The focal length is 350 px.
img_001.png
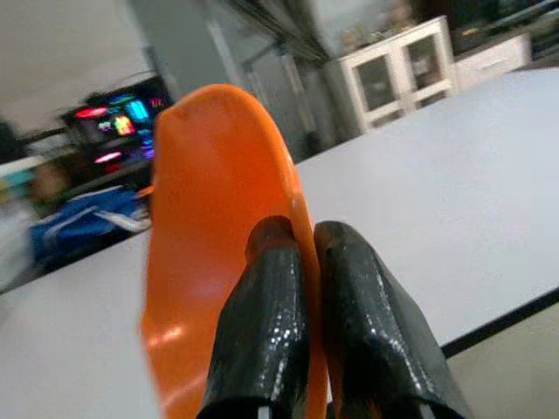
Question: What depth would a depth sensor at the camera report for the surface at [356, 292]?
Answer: around 6.3 cm

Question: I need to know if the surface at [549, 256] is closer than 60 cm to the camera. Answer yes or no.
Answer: yes

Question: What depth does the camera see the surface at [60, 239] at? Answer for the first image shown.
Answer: around 90.6 cm

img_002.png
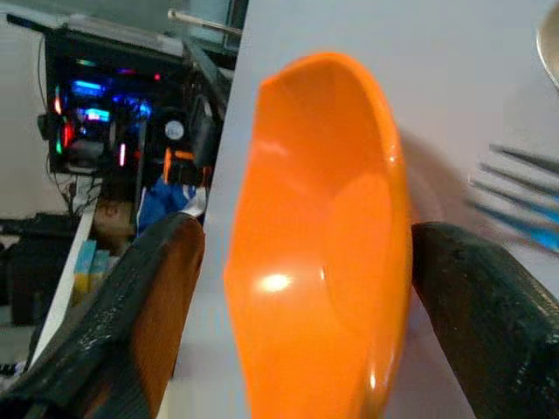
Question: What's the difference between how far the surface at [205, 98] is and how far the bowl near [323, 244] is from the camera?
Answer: around 55.4 cm

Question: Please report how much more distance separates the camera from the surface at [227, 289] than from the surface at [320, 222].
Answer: around 3.1 cm

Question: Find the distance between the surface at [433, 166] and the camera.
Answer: around 13.3 cm

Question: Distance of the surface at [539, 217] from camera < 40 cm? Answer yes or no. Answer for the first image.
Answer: yes

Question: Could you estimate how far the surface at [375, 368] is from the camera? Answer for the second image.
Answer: around 8.3 cm

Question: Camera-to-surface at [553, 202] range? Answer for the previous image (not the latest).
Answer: around 32.6 cm

